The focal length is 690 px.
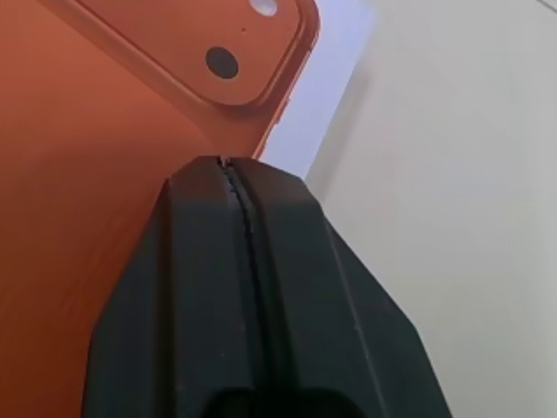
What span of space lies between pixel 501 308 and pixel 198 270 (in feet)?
0.37

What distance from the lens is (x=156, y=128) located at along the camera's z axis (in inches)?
4.26

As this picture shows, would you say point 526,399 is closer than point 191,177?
No

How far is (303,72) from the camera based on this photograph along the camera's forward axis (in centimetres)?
13.5

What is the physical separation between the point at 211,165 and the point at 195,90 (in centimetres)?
2.9

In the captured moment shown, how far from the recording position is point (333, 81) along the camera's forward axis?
14.3cm

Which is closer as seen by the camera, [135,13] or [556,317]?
[135,13]

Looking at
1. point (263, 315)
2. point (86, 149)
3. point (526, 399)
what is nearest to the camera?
point (263, 315)

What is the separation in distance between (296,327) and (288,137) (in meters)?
0.07

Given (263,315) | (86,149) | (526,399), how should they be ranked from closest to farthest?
1. (263,315)
2. (86,149)
3. (526,399)

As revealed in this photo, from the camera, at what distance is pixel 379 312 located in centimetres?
7.0

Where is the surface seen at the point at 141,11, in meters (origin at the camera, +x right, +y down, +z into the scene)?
(-0.024, -0.035, 0.117)

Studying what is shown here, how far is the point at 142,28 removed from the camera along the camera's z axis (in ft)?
0.38

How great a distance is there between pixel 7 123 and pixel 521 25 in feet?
0.62

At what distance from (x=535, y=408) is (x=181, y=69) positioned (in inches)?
3.99

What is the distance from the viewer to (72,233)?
0.303ft

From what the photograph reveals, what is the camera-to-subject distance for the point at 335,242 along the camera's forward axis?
7.8cm

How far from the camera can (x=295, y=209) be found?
7.7 cm

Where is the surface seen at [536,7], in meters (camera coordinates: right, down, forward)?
(0.086, -0.068, 0.243)

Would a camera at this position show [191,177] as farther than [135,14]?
No

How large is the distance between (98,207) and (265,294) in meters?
0.04

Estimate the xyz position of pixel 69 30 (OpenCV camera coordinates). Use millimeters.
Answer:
(-34, -29, 107)

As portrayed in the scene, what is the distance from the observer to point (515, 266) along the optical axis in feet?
0.56
